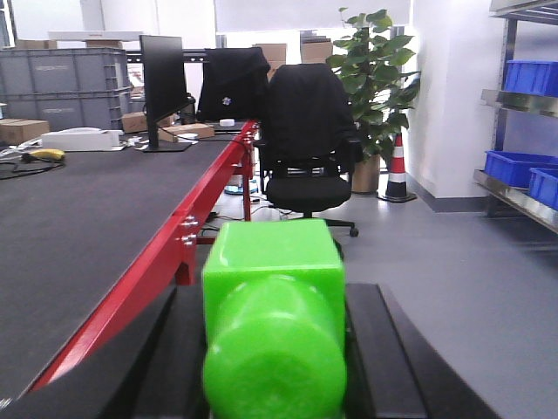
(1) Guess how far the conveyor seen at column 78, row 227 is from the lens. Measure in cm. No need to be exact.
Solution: It's roughly 101 cm from the lens.
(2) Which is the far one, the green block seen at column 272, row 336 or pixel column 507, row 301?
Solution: I think pixel column 507, row 301.
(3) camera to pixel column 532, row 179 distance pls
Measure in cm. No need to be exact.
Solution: It's 232 cm away.
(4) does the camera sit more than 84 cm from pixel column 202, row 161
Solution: Yes.
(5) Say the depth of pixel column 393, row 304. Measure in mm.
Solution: It's 105 mm away.
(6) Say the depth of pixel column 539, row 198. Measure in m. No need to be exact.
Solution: I'd say 2.23 m.
